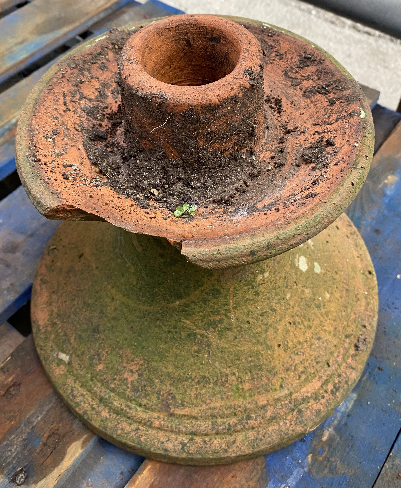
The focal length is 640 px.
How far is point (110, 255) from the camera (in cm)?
61.0
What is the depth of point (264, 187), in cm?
50.3
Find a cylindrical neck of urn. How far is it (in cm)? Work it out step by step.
Position in the image: (193, 86)
Edges: (125, 45), (263, 129)
Size in pixels = sqrt((263 - 125)**2 + (129 - 45)**2) = 162 px
Actual size ~ 12.5 cm
Depth = focal length * actual size / size in pixels = 640 * 12.5 / 162 = 49.4 cm
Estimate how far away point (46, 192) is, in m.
0.459
